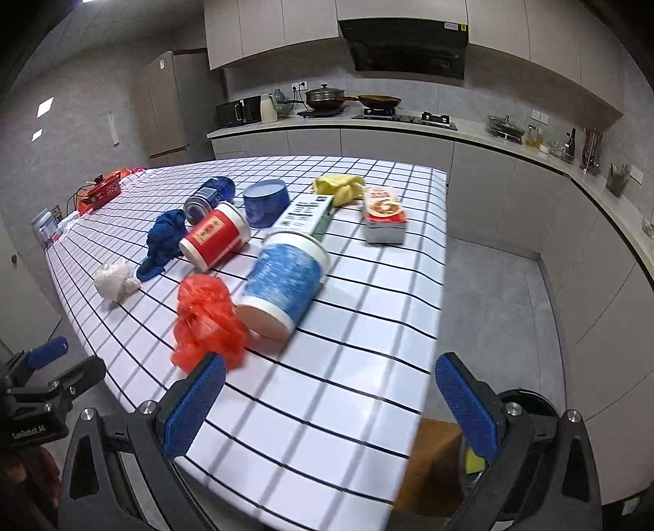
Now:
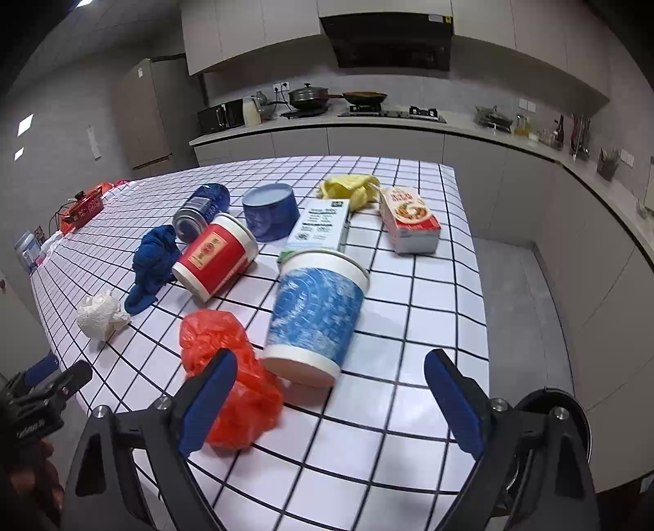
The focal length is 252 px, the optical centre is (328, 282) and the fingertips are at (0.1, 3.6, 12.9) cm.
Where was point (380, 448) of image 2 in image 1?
[320, 394]
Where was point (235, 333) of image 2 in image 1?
[220, 291]
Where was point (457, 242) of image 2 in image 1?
[428, 237]
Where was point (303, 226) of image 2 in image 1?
[288, 215]
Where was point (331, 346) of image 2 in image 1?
[285, 301]
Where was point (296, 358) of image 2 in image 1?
[257, 306]
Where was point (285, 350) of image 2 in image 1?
[250, 300]
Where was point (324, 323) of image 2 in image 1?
[282, 284]
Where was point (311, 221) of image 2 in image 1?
[296, 212]
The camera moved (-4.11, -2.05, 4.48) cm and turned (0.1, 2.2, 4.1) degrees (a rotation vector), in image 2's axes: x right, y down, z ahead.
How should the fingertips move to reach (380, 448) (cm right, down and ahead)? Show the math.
Same point in image 1: (320, 394)
Lens distortion: too large to triangulate
Depth by eye: about 13.4 cm
Right of the camera: about 3.4 cm
Down from the camera: about 10.7 cm
From the fingertips = (right, down, depth) - fingertips = (3.4, 10.7, 13.4) - (0.1, 3.6, 12.9) = (3.3, 7.1, 0.5) cm
If I closed now, would that point be between the fingertips? no
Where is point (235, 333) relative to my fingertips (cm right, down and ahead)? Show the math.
Same point in image 1: (220, 291)
Lens distortion: small
Corrected for the turn = (220, 291) rotated by (-0.1, -2.2, -4.1) degrees = (209, 300)
Shift in y = 300 - 333 = -33 px
Pixels from centre = 300 - 282 = 18 px
Depth = (focal length * move down - pixels from centre * move ahead) / shift = (252 * (-2.05) - 18 * 4.48) / (-33) = (-516.6 - 80.64) / (-33) = -597.24 / (-33) = 18.1 cm
Right of the camera: about -7.1 cm
Down from the camera: about 3.9 cm
From the fingertips = (right, down, depth) - fingertips = (-7.1, 3.9, 18.1) - (0.1, 3.6, 12.9) = (-7.2, 0.3, 5.2) cm
If I closed now, would that point be between the fingertips? no
